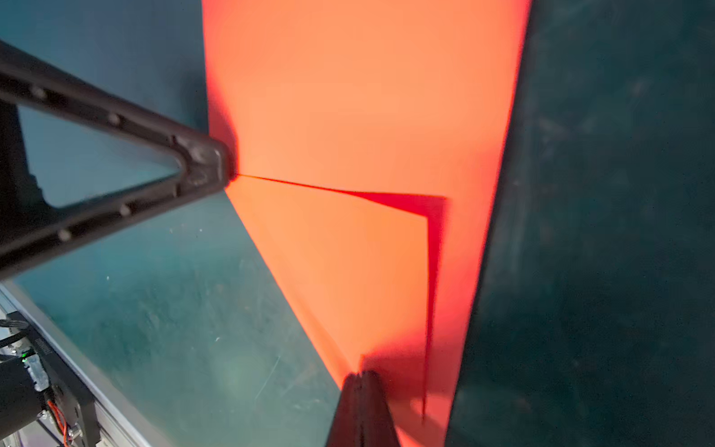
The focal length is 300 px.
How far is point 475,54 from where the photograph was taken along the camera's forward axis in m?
0.06

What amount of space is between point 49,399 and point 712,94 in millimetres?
460

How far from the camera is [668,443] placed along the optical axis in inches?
2.41

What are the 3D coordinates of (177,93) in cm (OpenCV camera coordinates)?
(-7.0, -4.7, 11.7)

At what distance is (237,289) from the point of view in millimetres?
123

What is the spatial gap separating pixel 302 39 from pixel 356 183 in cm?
4.0

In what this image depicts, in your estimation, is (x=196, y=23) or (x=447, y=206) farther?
(x=196, y=23)

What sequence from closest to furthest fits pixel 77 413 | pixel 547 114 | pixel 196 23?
pixel 547 114 < pixel 196 23 < pixel 77 413

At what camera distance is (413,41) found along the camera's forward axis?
69 mm

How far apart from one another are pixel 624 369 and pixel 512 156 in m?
0.05

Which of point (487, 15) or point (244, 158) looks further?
point (244, 158)

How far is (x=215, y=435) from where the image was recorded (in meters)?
0.16

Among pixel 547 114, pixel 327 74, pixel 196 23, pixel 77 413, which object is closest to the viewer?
pixel 547 114

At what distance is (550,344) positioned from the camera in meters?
0.07

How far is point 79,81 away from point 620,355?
5.52 inches

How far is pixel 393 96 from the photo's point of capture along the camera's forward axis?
0.07 m

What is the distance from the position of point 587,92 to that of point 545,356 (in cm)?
5.3

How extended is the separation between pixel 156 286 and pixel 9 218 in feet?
0.28

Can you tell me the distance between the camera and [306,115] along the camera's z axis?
8.7 cm

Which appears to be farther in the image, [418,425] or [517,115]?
[418,425]

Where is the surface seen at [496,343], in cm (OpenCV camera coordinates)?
(3.4, 2.7, 7.4)

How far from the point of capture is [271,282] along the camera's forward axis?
11.1 cm

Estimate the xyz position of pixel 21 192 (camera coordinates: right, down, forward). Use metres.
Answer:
(-0.098, -0.009, 0.087)
